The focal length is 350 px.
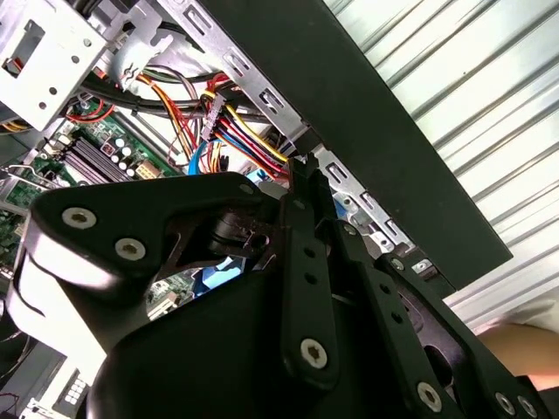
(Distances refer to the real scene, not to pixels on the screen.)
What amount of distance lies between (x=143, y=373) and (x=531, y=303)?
52.1 centimetres

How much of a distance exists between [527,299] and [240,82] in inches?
18.28

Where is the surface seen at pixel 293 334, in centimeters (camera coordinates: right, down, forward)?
(0.3, 2.4, 6.6)

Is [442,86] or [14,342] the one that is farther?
[14,342]

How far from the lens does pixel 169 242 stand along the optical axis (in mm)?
93

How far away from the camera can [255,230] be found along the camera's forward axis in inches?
4.47

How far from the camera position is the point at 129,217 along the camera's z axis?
7.8cm

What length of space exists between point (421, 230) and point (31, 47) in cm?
20.8

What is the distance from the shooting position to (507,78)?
30.9cm

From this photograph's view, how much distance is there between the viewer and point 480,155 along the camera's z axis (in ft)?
1.137

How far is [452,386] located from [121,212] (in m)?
0.094

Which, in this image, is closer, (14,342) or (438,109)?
(438,109)

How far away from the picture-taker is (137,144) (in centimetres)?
32.9

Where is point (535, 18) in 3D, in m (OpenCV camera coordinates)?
(0.214, -0.157, 0.285)

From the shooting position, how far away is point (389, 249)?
20.6 cm

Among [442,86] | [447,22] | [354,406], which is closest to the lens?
[354,406]

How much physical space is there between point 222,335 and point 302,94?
4.44 inches

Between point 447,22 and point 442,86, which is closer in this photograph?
point 447,22

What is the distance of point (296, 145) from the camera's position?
167 mm

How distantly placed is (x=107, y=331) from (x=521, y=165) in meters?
0.405

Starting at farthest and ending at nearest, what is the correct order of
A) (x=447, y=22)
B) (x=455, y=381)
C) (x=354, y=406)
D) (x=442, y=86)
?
(x=442, y=86), (x=447, y=22), (x=455, y=381), (x=354, y=406)

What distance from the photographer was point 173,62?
0.996 feet

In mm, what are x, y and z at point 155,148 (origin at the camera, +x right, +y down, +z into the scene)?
(-121, -58, 337)
